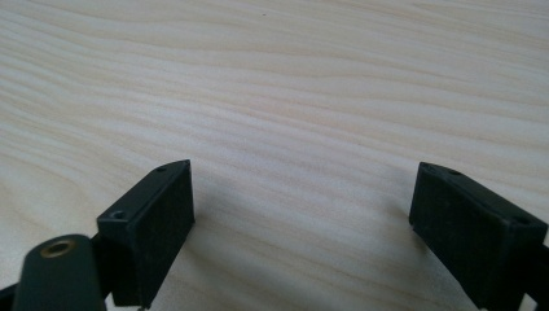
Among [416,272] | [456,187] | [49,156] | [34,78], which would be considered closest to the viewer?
[456,187]

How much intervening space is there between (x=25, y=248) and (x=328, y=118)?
12.3cm

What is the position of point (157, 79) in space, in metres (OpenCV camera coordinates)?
(-0.056, -0.037, 0.136)

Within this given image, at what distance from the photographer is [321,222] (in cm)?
10.1

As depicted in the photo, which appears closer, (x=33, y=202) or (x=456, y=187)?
(x=456, y=187)

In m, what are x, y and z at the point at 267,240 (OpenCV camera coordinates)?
(-0.002, 0.030, 0.098)

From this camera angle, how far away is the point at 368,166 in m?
0.113

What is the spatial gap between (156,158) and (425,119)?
11.7 cm

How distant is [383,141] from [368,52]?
55 millimetres

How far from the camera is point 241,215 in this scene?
102mm

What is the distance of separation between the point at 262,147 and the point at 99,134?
0.231 feet

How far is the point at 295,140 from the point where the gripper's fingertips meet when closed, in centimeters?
1.4

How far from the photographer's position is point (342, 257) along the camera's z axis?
3.76 inches

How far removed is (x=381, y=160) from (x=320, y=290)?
5.6cm

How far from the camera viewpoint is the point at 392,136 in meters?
0.119

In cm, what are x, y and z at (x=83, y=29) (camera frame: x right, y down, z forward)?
(-10.5, -7.0, 15.4)

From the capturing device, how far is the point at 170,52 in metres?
0.145

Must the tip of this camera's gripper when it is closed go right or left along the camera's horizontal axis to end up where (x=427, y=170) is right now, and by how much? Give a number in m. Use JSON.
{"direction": "right", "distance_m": 0.036}

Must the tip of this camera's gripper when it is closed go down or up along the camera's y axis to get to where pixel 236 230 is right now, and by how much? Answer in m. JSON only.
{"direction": "down", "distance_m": 0.020}

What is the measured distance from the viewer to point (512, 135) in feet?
0.394

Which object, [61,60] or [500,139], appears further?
[61,60]

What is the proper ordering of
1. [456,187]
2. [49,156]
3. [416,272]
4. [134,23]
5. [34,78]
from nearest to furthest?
[456,187], [416,272], [49,156], [34,78], [134,23]

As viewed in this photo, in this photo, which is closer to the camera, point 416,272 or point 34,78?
point 416,272

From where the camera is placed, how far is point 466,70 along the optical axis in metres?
0.139

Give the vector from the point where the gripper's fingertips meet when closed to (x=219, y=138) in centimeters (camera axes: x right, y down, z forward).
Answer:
(-3.2, -1.4, 0.7)

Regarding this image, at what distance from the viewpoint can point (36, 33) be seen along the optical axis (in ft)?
0.499
